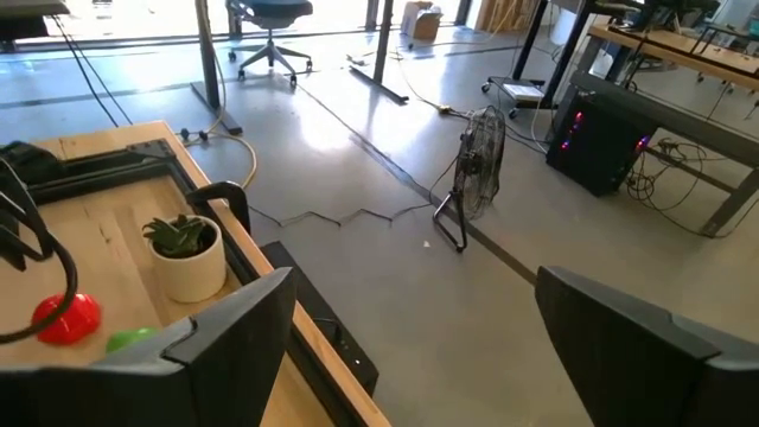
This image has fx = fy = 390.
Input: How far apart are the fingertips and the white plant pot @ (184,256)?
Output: 39.9 cm
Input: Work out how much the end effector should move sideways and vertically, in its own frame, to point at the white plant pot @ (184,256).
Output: left: 23.8 cm; down: 14.0 cm
